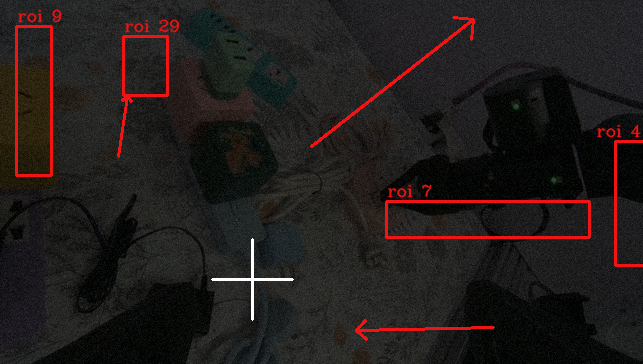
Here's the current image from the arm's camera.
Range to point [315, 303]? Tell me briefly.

Point [315, 303] sits 14.3 inches from the camera.

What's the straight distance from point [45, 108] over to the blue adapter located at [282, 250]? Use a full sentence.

A string stretched from point [45, 108] to the blue adapter located at [282, 250] would measure 8.7 inches.

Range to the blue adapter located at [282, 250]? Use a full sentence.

The camera's distance to the blue adapter located at [282, 250] comes out to 13.3 inches.

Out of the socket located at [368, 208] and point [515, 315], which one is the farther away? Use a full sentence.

Measured from the camera, the farther of the socket located at [368, 208] and point [515, 315] is the socket located at [368, 208].

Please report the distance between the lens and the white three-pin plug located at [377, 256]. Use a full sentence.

The white three-pin plug located at [377, 256] appears at a camera distance of 17.6 inches.

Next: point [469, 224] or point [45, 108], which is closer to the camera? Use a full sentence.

Checking point [469, 224] against point [45, 108], the one with less depth is point [45, 108].

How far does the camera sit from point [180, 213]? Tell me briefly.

The z-distance from the camera to point [180, 213] is 12.5 inches.

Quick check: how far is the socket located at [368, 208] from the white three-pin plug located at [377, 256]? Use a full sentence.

Taking depth into account, the socket located at [368, 208] and the white three-pin plug located at [377, 256] are 2.6 inches apart.

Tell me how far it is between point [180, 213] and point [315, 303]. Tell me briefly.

The distance from point [180, 213] to point [315, 303] is 6.8 inches.

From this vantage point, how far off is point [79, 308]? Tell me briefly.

The photo places point [79, 308] at a depth of 9.4 inches.

